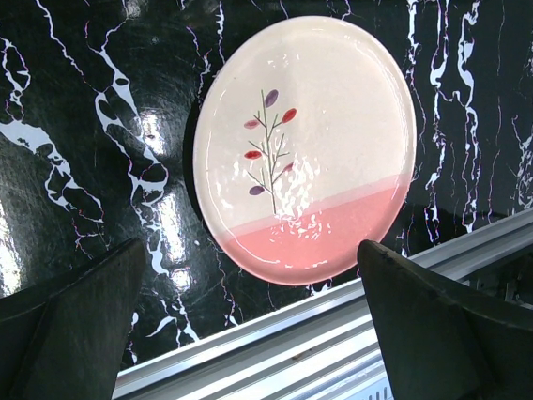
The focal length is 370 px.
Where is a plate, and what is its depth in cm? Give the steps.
Pixel: (304, 154)
Edges: (304, 17), (304, 284)
Span in pixels = 284 - 17 = 267 px
Real span: about 20.7 cm
Depth = focal length * real span / span in pixels = 370 * 20.7 / 267 = 28.7 cm
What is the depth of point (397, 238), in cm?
36.8
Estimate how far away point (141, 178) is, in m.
0.24
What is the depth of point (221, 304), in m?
0.29
